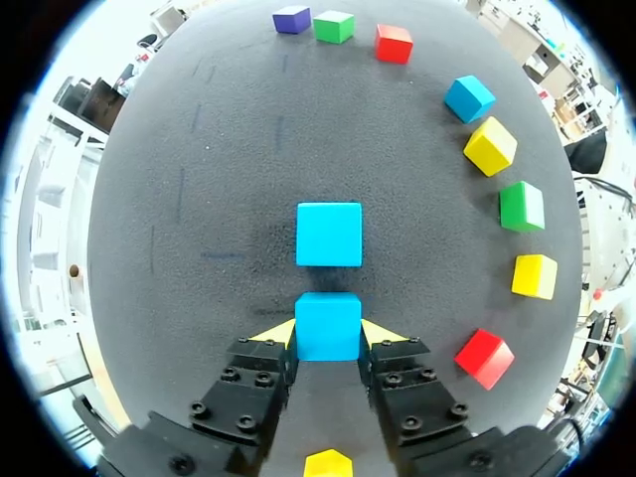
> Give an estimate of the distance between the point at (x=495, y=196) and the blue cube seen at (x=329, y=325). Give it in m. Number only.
0.155
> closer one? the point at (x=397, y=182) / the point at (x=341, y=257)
point at (x=341, y=257)
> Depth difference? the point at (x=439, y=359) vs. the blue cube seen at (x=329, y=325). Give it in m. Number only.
0.024
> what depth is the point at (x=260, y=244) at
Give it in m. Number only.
0.128
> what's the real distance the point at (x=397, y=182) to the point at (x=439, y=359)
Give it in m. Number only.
0.128
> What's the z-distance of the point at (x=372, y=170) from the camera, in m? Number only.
0.128
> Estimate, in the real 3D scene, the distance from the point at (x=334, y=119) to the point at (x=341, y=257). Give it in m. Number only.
0.102
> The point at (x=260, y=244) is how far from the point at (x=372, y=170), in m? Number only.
0.086
